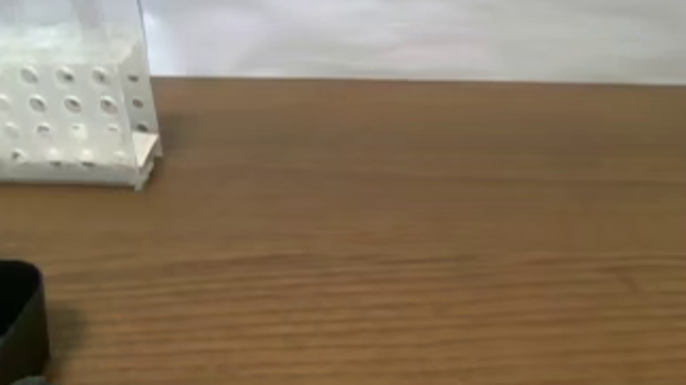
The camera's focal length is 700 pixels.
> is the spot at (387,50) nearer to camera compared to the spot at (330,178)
No.
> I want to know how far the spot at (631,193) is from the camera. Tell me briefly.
Close to 46.2 cm.
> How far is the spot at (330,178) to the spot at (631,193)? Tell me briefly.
Straight line: 20.7 cm.
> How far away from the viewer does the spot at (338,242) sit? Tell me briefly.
42.3 cm, roughly.
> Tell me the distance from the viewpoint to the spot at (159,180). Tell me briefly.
I'd say 49.0 cm.
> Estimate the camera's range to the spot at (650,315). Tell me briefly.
Looks like 36.1 cm.
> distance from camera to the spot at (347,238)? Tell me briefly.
It's 42.7 cm away.
